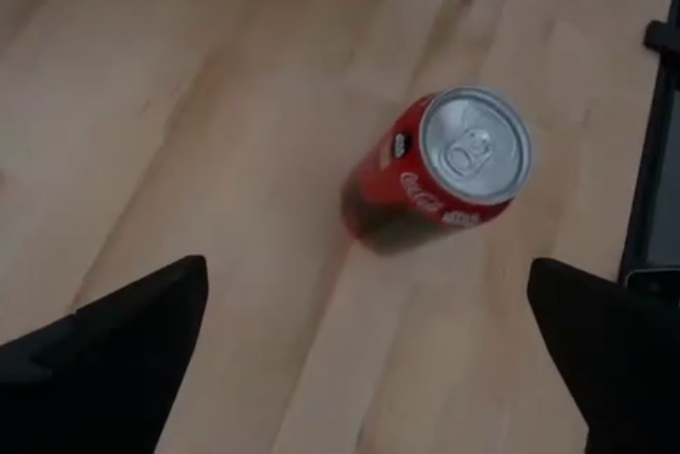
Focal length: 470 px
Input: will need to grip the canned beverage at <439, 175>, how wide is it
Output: about 60 mm
